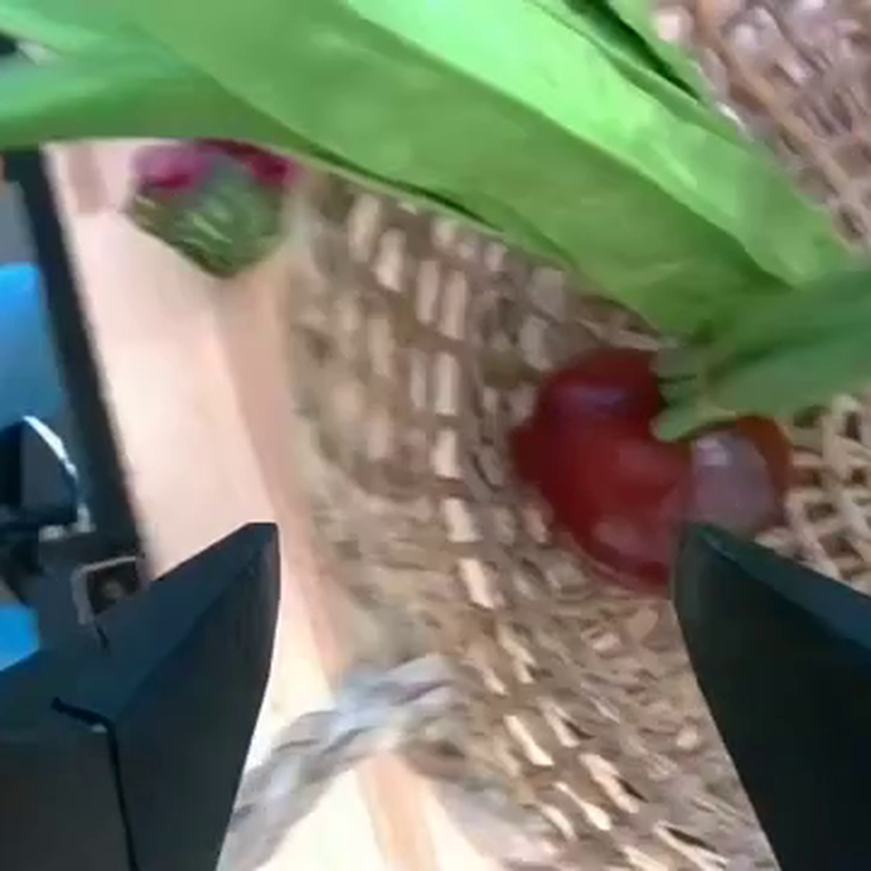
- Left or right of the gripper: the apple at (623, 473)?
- right
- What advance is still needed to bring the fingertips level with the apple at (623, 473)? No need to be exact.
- 14 centimetres
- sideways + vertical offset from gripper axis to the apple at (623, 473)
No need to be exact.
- right: 6 centimetres, down: 5 centimetres
